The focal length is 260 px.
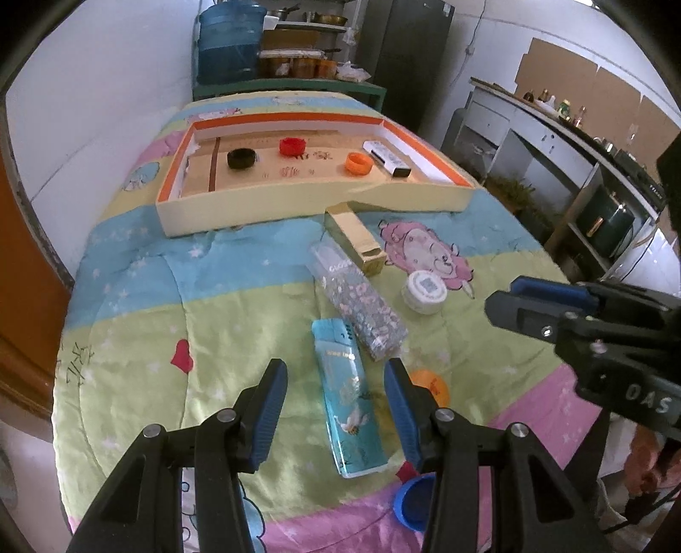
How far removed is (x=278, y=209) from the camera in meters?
0.186

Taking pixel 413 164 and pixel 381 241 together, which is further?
pixel 413 164

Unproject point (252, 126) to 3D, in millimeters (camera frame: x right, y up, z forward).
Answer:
(-121, 244, 299)

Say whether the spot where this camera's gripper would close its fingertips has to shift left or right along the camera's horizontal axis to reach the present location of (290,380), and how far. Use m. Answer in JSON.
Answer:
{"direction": "left", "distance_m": 0.023}

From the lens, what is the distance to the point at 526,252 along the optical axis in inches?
9.60

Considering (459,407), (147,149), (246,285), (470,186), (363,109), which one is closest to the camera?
(459,407)

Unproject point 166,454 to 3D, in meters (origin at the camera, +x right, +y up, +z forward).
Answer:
(-0.053, -0.049, 0.058)

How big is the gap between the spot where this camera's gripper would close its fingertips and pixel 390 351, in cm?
3.2

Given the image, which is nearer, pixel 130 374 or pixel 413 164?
pixel 130 374

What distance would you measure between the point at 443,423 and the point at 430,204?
0.216m

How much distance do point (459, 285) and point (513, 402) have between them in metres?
0.097

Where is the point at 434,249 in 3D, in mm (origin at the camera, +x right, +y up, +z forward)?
(81, 40, 205)

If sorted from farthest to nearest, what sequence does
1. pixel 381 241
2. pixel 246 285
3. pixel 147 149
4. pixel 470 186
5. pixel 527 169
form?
pixel 527 169 → pixel 147 149 → pixel 470 186 → pixel 381 241 → pixel 246 285

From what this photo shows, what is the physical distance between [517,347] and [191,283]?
0.232m

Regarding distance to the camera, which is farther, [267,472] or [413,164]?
[413,164]

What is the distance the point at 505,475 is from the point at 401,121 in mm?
2474

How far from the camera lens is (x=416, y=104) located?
1747 mm

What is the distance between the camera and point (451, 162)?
0.366 m

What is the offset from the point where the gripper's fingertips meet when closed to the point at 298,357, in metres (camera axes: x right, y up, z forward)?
(-0.020, 0.003, 0.003)

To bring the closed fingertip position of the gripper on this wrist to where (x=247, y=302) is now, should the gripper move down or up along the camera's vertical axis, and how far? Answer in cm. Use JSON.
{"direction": "up", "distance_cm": 3.2}

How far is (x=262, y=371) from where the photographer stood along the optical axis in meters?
0.125

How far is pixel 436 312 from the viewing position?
163 millimetres

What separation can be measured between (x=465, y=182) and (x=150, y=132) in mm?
508

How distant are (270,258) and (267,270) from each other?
11mm

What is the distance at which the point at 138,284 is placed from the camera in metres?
0.140

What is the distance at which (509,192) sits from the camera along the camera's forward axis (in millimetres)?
1087

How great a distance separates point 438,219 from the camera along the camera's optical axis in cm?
22.6
